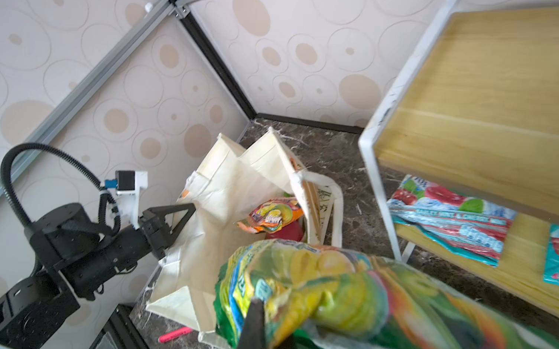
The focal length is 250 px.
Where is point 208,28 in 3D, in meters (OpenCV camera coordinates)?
(-0.205, -0.396, 0.701)

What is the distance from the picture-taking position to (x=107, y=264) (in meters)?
0.370

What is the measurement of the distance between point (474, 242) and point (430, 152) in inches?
6.28

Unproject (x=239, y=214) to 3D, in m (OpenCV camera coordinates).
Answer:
(-0.091, 0.083, 0.554)

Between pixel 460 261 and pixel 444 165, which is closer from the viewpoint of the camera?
pixel 444 165

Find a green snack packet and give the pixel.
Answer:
(334, 288)

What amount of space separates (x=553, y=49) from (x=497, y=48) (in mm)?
37

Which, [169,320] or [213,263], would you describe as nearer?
[213,263]

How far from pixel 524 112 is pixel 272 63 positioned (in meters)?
0.586

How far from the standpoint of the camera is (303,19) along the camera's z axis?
52.8 cm

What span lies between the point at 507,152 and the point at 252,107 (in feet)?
2.697

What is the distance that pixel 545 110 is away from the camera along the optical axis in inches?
7.90

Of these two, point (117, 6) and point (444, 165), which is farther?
point (117, 6)

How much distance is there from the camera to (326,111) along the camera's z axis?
746mm

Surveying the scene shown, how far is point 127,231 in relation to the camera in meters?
0.394

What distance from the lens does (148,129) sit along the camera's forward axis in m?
0.685

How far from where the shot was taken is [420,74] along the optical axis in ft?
0.877

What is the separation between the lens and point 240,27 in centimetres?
63.8
